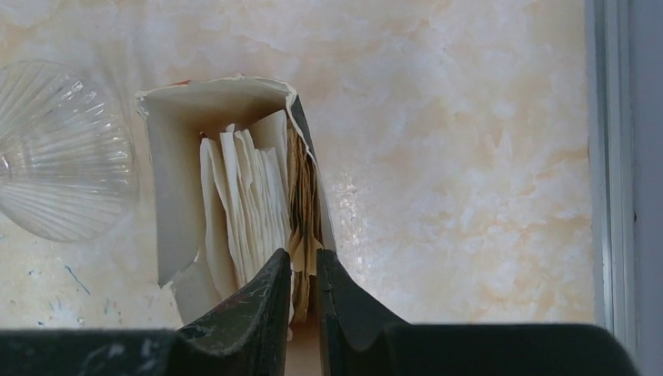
Quick one: point column 572, row 228 or point column 304, row 225, which is farther out from the camera? Point column 572, row 228.
How far from the camera would you say point column 545, row 31 is? A rough figure will do. Spell it out. Twenty-nine centimetres.
How far back from the lens is point column 447, row 108? A rough figure will do. Spell it out. Twenty-eight centimetres.
Estimate depth: point column 445, row 162. A rough figure will do. Spell it out. Twenty-eight centimetres.
What's the distance to point column 76, row 324 from the camera position? A rough figure will do. Spell it out. Twenty-five centimetres.
Does the gap between the lens and point column 644, row 360 exceed 79 centimetres? Answer yes or no. No.
